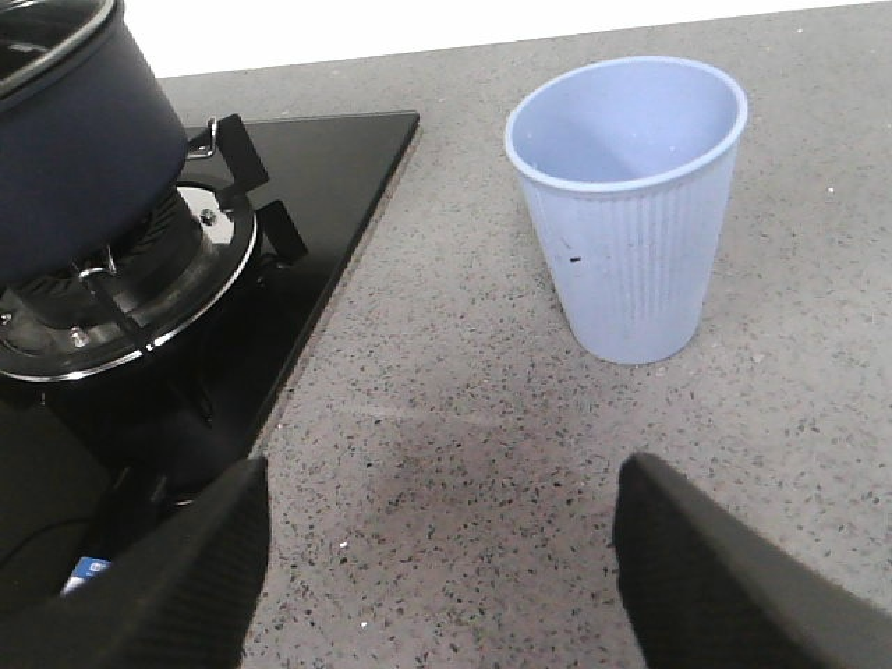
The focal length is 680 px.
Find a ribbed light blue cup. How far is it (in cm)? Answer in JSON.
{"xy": [620, 149], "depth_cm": 29.6}
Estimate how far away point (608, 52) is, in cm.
49.9
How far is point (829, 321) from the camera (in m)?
0.29
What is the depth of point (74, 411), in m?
0.36
